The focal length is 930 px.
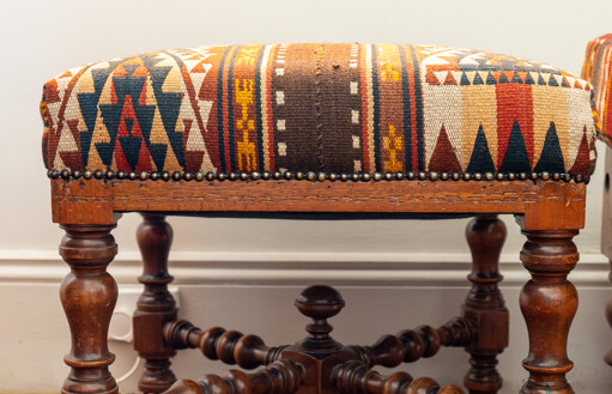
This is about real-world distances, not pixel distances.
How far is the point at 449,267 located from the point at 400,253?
0.08 meters

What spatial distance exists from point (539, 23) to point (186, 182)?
29.8 inches

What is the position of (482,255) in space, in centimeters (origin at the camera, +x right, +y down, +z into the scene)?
(25, 8, 131)

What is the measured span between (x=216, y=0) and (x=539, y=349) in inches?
31.1

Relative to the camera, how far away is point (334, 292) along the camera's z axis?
48.8 inches

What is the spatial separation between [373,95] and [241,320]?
2.26ft

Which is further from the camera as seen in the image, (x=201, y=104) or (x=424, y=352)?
(x=424, y=352)

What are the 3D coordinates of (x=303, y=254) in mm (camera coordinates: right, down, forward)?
(-3, 90, 1459)

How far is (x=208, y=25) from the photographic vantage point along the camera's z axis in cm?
145

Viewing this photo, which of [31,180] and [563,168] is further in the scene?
[31,180]

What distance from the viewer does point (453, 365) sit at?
1445mm

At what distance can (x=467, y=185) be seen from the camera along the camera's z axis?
874mm

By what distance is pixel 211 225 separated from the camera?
1.46 meters

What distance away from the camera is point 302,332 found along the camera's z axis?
1.46 metres

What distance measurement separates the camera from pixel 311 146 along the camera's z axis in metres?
0.87

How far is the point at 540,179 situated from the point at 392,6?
63cm

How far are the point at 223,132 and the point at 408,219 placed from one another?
1.94 feet

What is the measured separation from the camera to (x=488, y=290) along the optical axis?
1.32m

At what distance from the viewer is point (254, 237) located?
146 centimetres

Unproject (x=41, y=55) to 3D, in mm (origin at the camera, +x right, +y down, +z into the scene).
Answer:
(-407, -216, 1468)

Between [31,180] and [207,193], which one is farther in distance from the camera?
[31,180]
